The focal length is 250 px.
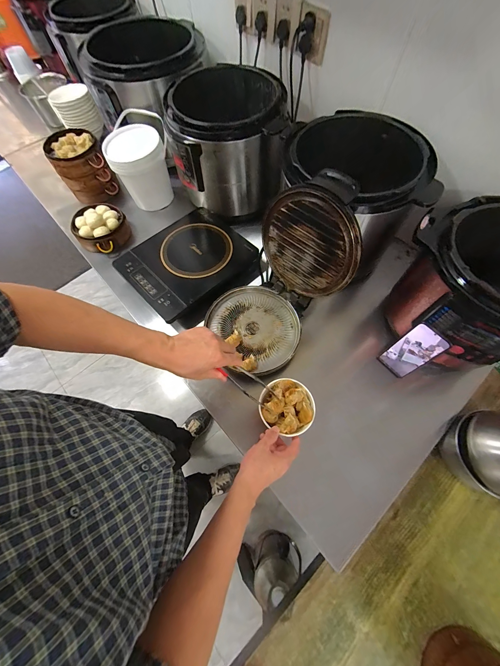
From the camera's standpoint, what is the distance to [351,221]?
1.566 feet

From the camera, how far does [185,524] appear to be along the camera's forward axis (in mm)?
461

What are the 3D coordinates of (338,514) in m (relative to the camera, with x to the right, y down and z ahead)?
(0.184, 0.378, 0.520)

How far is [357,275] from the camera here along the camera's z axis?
736 millimetres

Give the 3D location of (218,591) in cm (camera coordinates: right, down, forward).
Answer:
(-4.0, 32.7, 31.6)

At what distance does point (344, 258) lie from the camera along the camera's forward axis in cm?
51.7

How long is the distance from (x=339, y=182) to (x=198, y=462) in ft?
4.30

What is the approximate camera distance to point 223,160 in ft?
2.23

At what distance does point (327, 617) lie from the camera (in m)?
0.50

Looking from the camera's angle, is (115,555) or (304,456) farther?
(304,456)

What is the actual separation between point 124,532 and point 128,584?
0.143ft

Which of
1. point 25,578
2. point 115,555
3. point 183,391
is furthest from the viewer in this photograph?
point 183,391

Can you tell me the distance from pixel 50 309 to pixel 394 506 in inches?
30.86

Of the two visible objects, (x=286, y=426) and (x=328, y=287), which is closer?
(x=286, y=426)

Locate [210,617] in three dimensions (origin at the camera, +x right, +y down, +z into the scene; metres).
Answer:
(-0.047, 0.340, 0.298)

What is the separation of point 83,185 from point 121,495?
101.1 centimetres

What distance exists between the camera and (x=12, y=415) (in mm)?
234

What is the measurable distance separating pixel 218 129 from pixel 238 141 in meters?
0.05

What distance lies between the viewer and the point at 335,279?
0.56 m

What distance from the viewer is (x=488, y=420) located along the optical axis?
0.53 meters

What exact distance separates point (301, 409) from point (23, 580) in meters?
0.45

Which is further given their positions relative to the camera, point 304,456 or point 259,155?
point 259,155

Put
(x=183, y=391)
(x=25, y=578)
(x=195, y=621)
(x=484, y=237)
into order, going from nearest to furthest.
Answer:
(x=25, y=578), (x=195, y=621), (x=484, y=237), (x=183, y=391)
